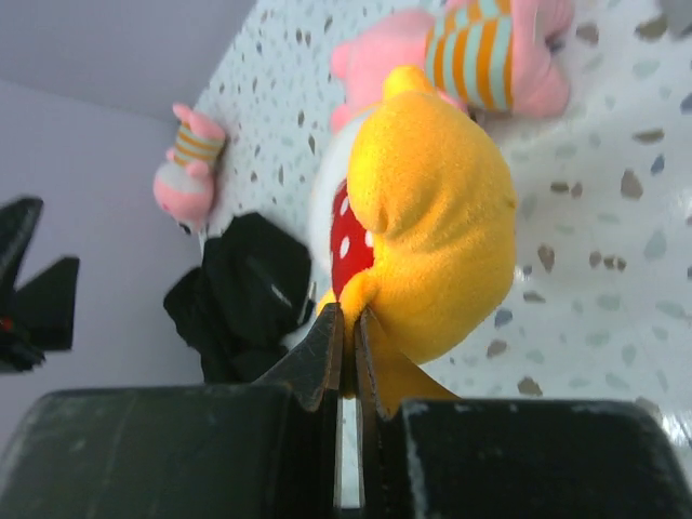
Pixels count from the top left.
* **3D distance between the spot at (163,341) and the spot at (149,100):** 46.0 centimetres.
* **3D distance between the spot at (124,294) and the spot at (653,49):** 72.0 centimetres.
* **3D distance between the spot at (544,169) and the spot at (253,157):** 44.1 centimetres.
